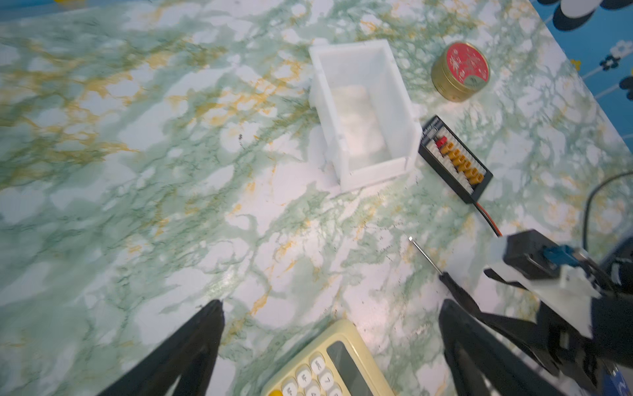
Q: Looking at the fingertips, which is closer: the calculator or the connector board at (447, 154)?
A: the calculator
Q: Please estimate the fingertips' distance from the screwdriver. Answer in cm.
A: 32.2 cm
